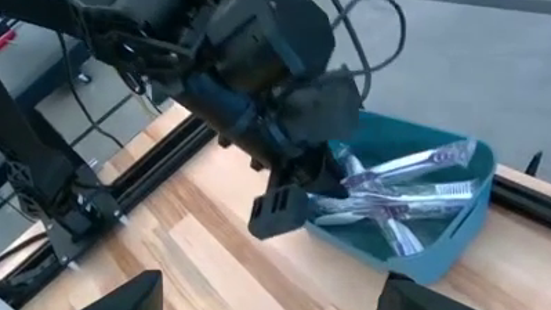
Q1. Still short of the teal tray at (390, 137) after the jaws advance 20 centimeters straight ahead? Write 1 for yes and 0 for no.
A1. 1

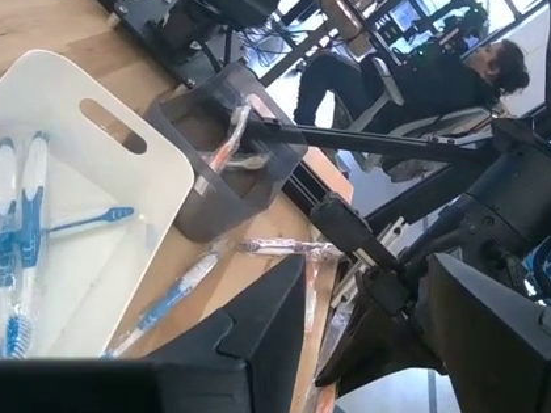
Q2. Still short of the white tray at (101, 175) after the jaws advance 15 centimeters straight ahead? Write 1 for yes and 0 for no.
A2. 1

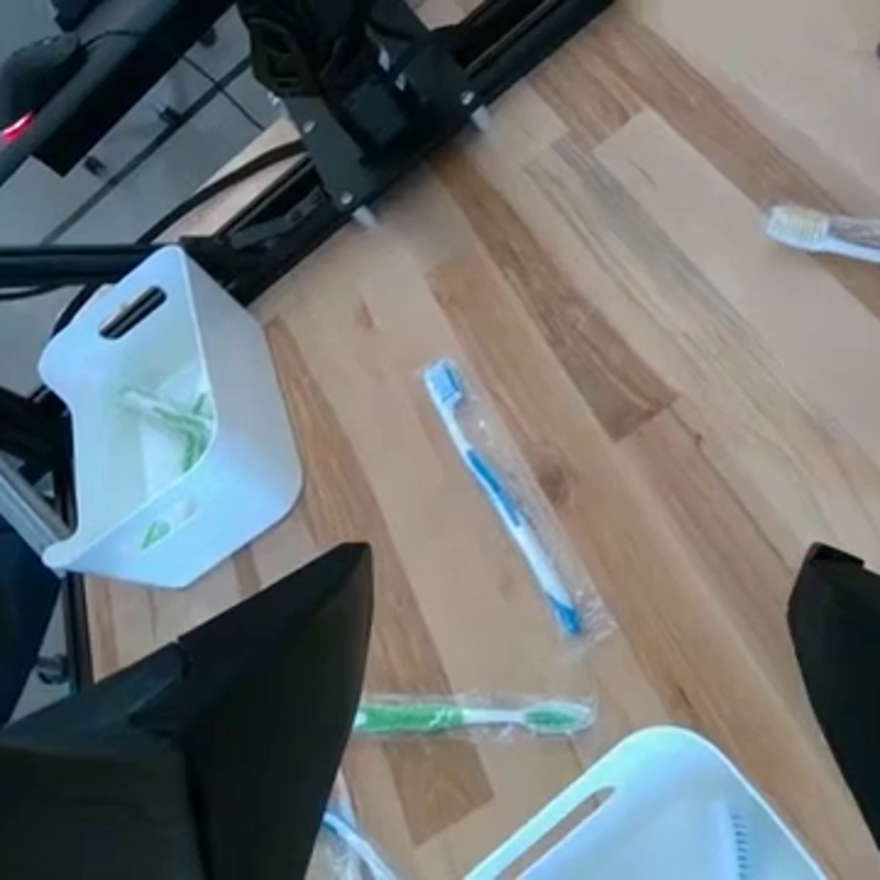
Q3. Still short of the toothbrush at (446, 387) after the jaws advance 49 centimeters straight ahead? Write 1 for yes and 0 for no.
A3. 0

